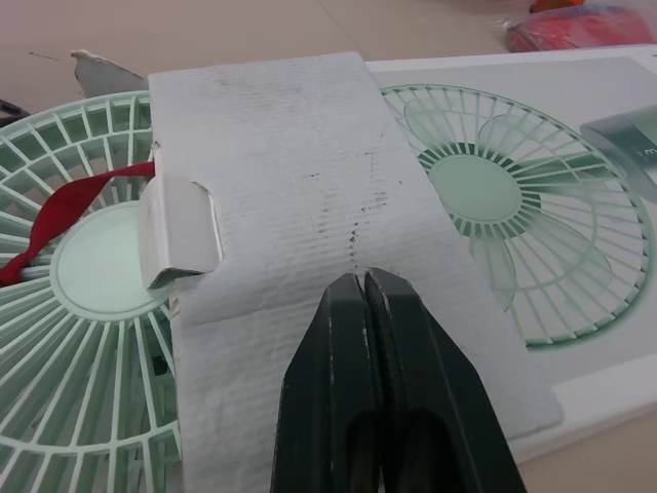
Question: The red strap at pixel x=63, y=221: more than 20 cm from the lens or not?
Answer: no

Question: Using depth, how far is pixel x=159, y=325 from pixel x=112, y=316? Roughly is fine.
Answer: 1 cm

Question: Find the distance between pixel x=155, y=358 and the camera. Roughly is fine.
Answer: 10 cm

